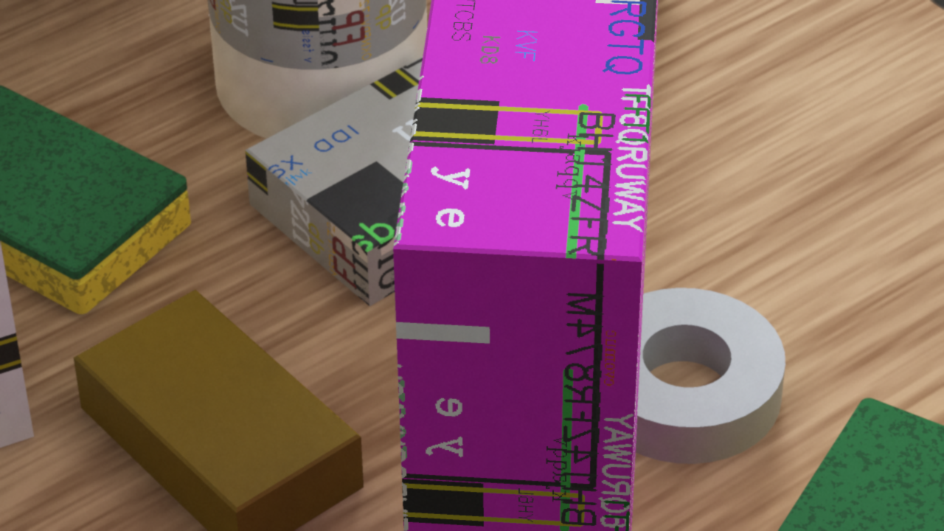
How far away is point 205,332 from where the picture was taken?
971 millimetres

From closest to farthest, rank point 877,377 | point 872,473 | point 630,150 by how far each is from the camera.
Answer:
point 630,150 → point 872,473 → point 877,377

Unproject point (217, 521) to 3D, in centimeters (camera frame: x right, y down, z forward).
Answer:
(-8.7, 8.7, 92.7)

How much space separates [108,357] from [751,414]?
9.01 inches

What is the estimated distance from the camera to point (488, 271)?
0.606m

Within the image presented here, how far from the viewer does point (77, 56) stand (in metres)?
1.132

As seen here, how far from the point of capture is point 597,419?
63.6cm

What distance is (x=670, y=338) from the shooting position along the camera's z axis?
38.96 inches

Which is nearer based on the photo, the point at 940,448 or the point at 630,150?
the point at 630,150

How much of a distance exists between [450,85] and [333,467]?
1.032 ft

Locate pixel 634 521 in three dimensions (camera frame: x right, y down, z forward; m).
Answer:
(0.057, 0.089, 0.942)

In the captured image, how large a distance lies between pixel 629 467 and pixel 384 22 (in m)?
0.442

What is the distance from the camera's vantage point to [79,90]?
1.116 meters

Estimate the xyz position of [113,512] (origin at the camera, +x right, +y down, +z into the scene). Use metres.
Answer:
(-0.125, 0.086, 0.947)

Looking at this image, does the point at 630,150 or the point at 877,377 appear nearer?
the point at 630,150

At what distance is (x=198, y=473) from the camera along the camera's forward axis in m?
0.923

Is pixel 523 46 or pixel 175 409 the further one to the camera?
pixel 175 409

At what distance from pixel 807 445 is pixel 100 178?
28.8 cm

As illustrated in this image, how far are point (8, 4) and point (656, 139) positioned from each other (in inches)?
11.30

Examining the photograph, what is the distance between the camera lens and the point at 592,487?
652 millimetres

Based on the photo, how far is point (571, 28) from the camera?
0.659 metres

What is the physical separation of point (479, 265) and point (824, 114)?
0.519m

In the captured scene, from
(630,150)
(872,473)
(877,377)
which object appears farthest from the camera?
(877,377)
